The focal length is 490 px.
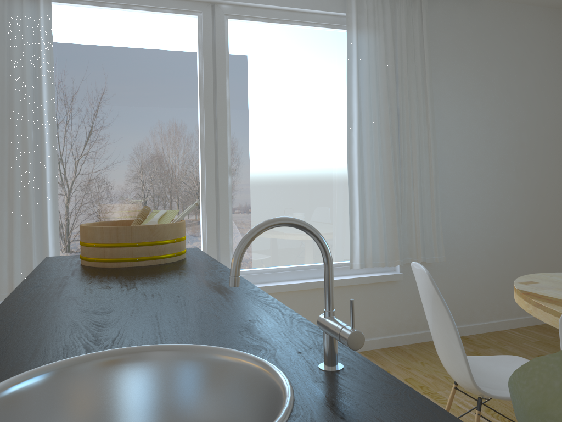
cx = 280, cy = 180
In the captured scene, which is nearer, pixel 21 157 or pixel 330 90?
pixel 21 157

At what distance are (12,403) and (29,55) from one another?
263 centimetres

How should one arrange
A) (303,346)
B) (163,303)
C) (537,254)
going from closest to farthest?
(303,346) < (163,303) < (537,254)

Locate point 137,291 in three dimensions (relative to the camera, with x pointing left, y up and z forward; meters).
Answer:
(0.36, -0.28, 1.23)

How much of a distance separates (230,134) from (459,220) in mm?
1938

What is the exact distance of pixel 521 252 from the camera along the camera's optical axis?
13.3 ft

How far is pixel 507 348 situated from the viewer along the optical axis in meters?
3.52

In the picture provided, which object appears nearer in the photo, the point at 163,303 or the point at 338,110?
the point at 163,303

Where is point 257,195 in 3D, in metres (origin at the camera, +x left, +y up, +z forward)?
(0.17, -0.11, 3.40)

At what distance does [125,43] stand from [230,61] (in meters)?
0.69

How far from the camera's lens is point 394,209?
3.50m

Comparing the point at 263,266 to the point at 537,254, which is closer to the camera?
the point at 263,266

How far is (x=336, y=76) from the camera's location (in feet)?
11.9

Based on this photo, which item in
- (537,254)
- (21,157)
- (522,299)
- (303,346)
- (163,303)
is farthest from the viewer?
(537,254)

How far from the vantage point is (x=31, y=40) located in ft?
9.29

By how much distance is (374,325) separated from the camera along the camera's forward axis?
11.7ft

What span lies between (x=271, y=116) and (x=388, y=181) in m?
0.97

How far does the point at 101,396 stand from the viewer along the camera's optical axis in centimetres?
74

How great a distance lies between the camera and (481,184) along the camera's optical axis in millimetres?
3928

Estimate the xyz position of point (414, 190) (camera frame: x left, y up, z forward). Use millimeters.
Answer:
(-997, -75, 3623)

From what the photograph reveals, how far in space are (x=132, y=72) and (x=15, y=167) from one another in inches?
36.1

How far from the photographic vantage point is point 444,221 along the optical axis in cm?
380

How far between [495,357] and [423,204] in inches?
67.9
